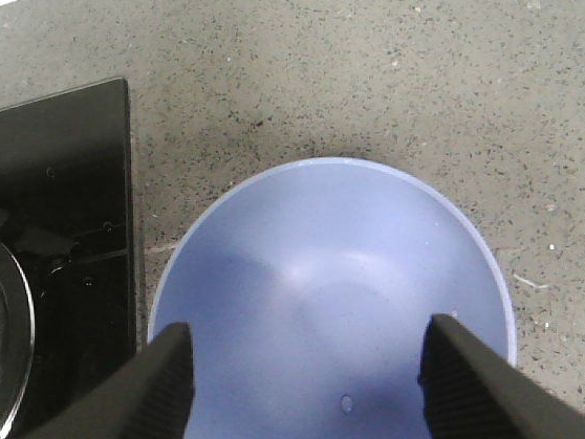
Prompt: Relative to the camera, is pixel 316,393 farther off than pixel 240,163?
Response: No.

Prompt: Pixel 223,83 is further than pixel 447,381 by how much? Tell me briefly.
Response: About 25.5 centimetres further away.

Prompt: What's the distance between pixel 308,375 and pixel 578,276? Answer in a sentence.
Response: That's roughly 14.5 centimetres.

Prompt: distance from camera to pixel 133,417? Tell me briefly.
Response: About 7.9 centimetres from the camera.

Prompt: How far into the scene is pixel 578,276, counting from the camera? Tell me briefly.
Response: Maybe 25.5 centimetres.

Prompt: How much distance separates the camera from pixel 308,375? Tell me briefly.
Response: Roughly 26.6 centimetres from the viewpoint.

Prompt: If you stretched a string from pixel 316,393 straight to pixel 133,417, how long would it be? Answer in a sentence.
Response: It comes to 19.5 centimetres.

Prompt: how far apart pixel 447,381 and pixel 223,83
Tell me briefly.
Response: About 29.3 centimetres, straight-line.

